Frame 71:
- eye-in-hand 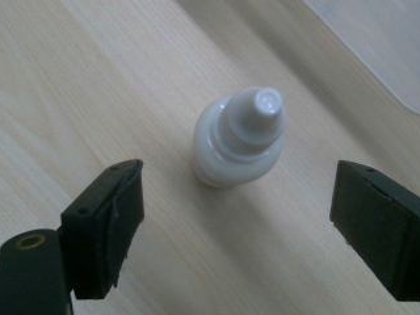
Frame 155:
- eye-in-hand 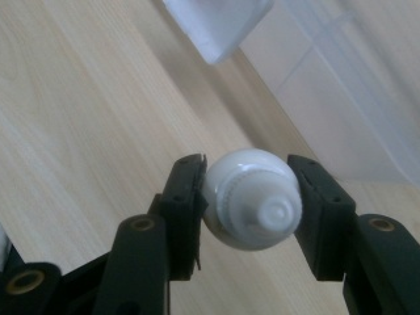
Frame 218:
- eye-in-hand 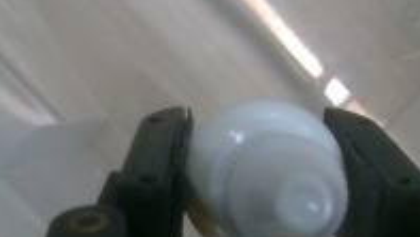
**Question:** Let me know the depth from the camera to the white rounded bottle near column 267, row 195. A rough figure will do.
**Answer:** Roughly 0.08 m.

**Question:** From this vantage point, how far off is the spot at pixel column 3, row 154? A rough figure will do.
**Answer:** I'd estimate 0.21 m.

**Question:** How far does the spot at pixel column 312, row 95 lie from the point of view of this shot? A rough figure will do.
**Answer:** Depth: 0.21 m.

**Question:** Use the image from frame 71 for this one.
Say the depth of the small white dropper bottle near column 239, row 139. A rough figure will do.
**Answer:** 0.08 m from the camera.

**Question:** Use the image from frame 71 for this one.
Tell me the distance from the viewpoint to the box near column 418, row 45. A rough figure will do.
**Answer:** Depth: 0.16 m.

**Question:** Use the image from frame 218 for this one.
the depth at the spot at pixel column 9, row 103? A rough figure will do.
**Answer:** The depth is 0.21 m.

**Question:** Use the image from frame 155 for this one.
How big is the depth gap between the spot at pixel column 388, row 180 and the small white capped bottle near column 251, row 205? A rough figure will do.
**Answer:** My estimate is 0.14 m.

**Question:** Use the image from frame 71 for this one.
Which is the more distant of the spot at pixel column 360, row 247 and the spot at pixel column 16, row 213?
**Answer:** The spot at pixel column 16, row 213 is the farther one.

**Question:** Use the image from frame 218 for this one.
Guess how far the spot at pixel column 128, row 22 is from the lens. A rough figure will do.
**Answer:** Roughly 0.21 m.

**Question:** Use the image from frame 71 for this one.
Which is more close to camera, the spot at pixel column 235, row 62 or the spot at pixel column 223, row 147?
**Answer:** Closer: the spot at pixel column 223, row 147

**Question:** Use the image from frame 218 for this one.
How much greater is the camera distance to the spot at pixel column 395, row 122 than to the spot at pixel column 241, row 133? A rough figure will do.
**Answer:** 0.13 m more distance.

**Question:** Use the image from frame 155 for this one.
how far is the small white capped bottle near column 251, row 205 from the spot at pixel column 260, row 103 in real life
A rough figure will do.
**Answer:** Roughly 0.15 m in a straight line.

